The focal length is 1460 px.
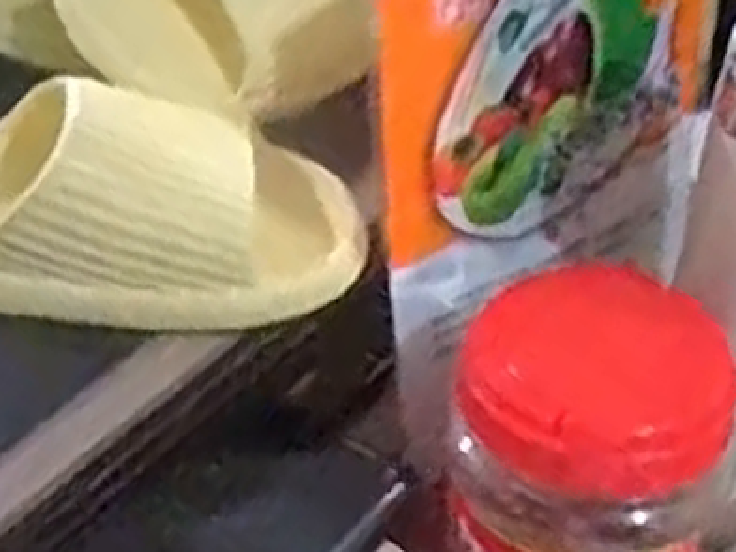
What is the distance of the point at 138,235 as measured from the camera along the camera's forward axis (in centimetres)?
48.8

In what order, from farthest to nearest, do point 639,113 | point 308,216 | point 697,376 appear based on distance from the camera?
1. point 639,113
2. point 308,216
3. point 697,376

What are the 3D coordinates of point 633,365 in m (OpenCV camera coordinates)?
(0.083, 0.028, 0.463)

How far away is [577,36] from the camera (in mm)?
524

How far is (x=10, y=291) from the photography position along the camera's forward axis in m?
0.495

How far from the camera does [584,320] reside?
18.60 inches

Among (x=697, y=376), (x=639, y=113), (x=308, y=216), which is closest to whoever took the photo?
(x=697, y=376)

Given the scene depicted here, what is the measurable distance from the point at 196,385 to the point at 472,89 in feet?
0.461

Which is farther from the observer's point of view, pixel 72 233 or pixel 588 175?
pixel 588 175

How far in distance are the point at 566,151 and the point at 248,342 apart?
0.449ft

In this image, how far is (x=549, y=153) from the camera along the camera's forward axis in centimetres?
53.6

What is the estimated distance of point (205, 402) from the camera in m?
0.520

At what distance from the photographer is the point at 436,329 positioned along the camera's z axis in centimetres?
53.0

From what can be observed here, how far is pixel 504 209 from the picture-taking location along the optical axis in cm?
53.1

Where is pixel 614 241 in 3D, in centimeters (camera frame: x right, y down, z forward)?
(9.7, -1.4, 58.0)

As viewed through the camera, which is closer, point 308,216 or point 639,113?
point 308,216

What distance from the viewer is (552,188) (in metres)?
0.549

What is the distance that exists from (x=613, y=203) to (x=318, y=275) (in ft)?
0.435

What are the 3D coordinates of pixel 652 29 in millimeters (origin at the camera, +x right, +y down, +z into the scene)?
(107, -93, 555)

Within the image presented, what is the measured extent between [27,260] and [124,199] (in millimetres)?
40

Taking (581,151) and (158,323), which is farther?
(581,151)
